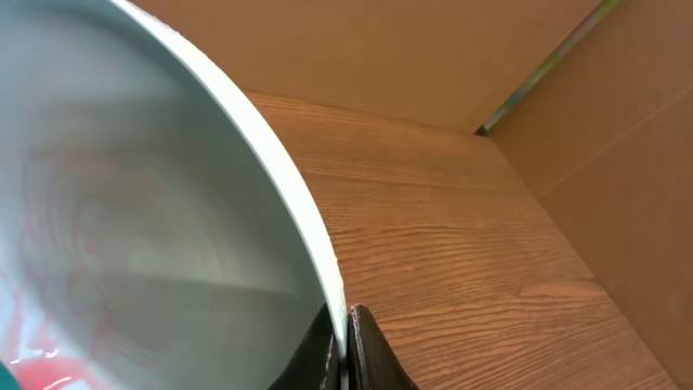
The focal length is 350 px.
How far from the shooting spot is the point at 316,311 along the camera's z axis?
10.5 cm

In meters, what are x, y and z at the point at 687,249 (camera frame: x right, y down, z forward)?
(0.550, 0.090, 0.558)

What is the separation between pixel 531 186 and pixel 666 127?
0.800ft

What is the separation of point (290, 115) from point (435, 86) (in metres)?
0.290

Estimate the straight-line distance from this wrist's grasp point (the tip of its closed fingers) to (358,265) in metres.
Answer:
0.327

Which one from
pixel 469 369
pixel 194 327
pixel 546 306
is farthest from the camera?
pixel 546 306

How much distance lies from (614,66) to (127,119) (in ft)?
2.677

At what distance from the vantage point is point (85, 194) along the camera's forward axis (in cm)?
13.0

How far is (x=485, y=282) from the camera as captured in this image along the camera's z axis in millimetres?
502

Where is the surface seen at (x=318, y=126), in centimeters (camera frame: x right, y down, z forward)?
(-3.9, -10.8, 56.6)

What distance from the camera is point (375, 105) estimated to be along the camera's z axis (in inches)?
25.72

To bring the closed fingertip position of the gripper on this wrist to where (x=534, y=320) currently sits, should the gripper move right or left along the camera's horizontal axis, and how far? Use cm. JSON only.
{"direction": "right", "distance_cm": 27.3}

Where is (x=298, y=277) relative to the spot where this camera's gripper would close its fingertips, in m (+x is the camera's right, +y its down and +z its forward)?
(-0.013, -0.009, 0.011)

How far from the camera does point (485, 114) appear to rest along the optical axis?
77.5 cm

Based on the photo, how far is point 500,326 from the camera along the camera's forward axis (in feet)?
1.504

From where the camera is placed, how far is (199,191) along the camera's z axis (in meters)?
0.111

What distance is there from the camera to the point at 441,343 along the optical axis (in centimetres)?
39.8

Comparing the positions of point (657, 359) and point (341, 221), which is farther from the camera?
point (657, 359)

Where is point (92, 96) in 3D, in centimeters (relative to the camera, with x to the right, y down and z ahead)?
(-8.1, -3.1, 11.3)

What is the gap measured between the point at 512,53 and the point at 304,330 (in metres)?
0.707

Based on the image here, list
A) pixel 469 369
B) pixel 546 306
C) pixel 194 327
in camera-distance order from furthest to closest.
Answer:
1. pixel 546 306
2. pixel 469 369
3. pixel 194 327

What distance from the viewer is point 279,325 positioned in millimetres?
116

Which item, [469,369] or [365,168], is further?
[365,168]

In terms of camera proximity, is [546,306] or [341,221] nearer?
[341,221]

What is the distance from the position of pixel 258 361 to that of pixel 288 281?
0.039 meters

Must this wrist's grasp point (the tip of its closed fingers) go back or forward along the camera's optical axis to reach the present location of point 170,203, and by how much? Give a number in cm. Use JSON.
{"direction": "forward", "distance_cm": 2.3}
